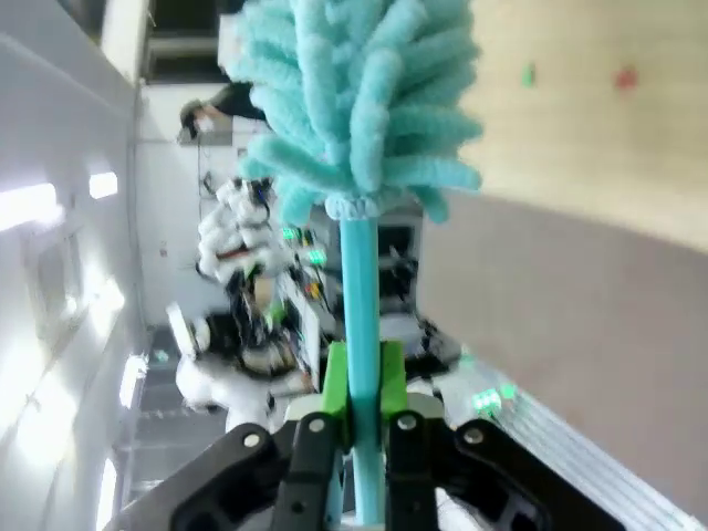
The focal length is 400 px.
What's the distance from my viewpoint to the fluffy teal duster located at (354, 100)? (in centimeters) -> 9.1
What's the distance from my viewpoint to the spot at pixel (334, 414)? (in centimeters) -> 10.8
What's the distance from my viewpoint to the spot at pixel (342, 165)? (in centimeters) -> 9.8
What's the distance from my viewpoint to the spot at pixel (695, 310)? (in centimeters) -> 38.9
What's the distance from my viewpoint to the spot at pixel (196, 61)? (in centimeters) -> 513.6
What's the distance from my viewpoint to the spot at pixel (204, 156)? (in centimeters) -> 562.6
